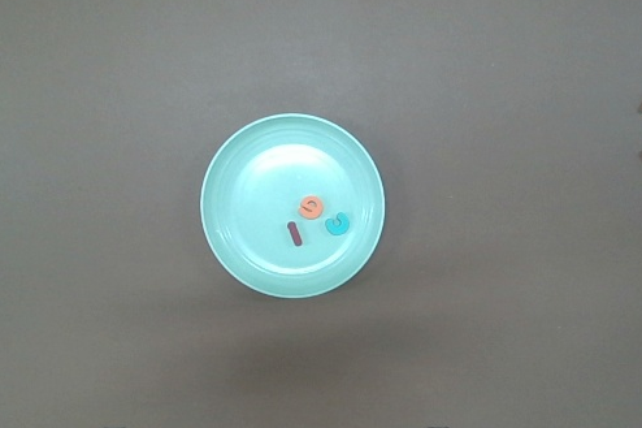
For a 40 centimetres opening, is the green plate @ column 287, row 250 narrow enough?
Yes.

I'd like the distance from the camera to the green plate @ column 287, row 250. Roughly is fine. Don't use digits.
Fifty-six centimetres.

